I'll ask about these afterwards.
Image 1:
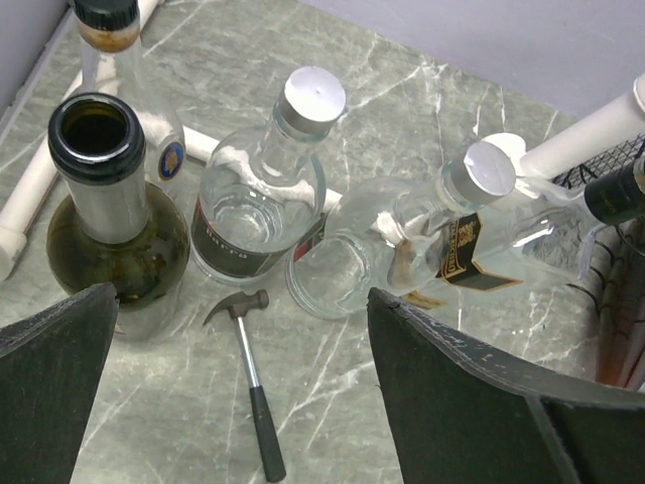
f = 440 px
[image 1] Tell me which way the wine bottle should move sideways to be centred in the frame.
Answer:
Right.
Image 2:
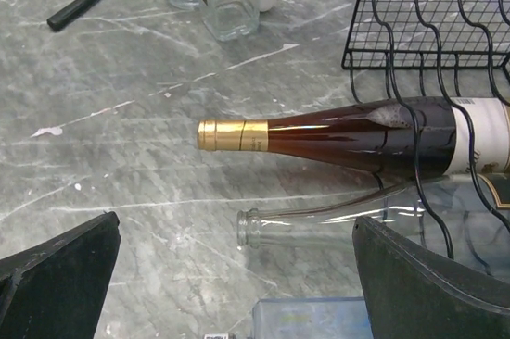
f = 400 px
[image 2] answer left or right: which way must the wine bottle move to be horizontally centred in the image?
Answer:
Left.
